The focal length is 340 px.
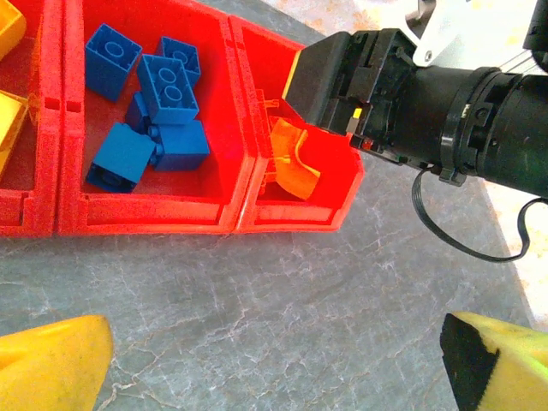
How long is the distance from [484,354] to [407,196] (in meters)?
0.448

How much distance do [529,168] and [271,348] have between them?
8.75 inches

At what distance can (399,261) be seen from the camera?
0.425m

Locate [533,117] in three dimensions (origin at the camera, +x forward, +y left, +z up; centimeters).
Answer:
(15.2, -12.0, 4.0)

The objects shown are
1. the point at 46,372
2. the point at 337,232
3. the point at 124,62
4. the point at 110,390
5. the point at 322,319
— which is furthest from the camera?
the point at 337,232

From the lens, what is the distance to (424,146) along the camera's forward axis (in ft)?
0.635

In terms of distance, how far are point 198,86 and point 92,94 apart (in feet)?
0.284

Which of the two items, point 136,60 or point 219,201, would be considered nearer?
point 219,201

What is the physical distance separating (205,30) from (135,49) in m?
0.060

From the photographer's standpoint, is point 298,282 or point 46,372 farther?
point 298,282

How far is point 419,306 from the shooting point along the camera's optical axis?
1.361 feet

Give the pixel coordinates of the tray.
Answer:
[154,213]

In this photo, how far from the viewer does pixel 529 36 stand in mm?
147

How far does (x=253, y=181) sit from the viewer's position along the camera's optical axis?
252 mm

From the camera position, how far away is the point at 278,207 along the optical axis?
284 millimetres

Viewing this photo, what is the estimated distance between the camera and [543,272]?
0.606 m

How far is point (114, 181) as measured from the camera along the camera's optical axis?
0.237m

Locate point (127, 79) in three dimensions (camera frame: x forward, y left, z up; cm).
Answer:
(26.2, 11.2, 10.0)
